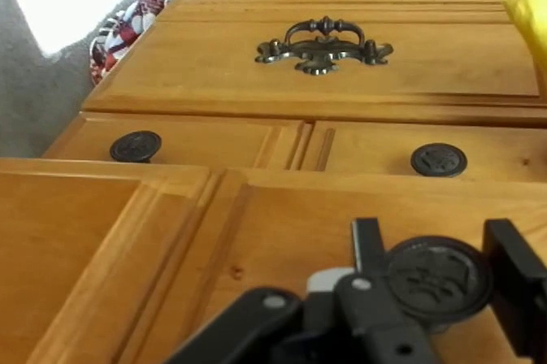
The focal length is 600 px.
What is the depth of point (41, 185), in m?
0.237
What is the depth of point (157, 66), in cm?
48.1
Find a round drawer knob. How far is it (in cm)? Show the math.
Location: (439, 158)
Opposite edges: (410, 160), (466, 160)
Size in the image = 466 - 410 = 56 px
Real size ≈ 3.1 cm
Depth = focal length · real size / size in the image = 600 · 3.1 / 56 = 33.2 cm
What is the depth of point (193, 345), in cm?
10.6
